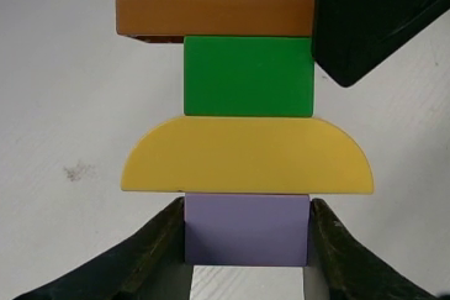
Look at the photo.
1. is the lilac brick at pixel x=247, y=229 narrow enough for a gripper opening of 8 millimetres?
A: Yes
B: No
B
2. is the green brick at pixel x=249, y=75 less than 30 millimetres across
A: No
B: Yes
B
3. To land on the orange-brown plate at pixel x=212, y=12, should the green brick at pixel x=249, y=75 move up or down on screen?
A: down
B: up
B
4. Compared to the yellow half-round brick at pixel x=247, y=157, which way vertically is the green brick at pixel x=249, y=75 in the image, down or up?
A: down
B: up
B
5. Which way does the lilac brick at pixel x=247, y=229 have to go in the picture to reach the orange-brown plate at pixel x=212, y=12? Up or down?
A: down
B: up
B
